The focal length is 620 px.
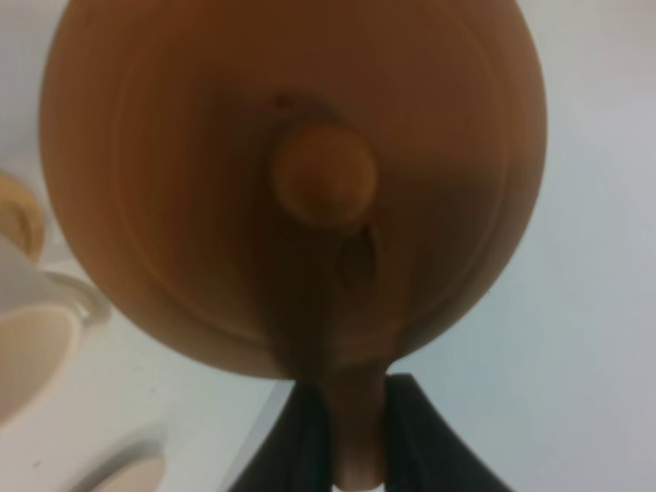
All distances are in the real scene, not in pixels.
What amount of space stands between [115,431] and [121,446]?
0.92 inches

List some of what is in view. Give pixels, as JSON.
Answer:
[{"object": "brown teapot", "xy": [297, 174]}]

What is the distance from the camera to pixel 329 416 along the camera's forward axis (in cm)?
10.1

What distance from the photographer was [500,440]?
1.837 feet

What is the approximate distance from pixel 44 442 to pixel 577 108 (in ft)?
1.272

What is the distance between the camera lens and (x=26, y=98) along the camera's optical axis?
0.188m

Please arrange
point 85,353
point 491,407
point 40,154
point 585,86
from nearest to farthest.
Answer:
point 40,154, point 85,353, point 585,86, point 491,407

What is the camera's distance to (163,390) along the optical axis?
1.280 feet

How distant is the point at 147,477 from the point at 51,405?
5.44 inches

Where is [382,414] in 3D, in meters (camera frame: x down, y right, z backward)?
(0.027, 0.009, -0.103)

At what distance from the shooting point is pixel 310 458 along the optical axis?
0.087 m

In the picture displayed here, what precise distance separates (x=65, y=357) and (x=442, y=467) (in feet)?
0.501

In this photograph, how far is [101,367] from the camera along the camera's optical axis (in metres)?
0.319

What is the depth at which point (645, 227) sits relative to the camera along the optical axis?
46.9 cm

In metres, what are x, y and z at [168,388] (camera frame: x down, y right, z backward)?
(0.088, -0.100, -0.395)

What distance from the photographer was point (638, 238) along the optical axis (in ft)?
1.553

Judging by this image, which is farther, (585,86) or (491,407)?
(491,407)

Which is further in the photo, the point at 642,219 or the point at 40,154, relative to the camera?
the point at 642,219
